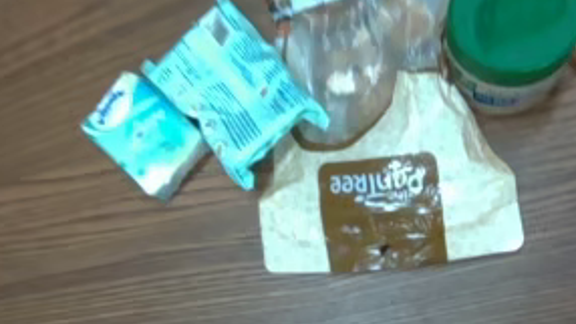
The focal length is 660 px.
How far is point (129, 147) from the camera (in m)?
0.420
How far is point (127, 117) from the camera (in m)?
0.423
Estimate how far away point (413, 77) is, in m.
0.364
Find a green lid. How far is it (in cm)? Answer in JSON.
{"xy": [518, 3], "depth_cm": 32.1}
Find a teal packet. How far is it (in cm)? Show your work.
Location: (224, 79)
Endpoints: (200, 121), (279, 56)
Size in pixels = sqrt((279 - 200)**2 + (121 - 56)**2) = 102 px
Actual size ~ 6.4 cm
Depth = focal length * actual size / size in pixels = 660 * 6.4 / 102 = 41.4 cm
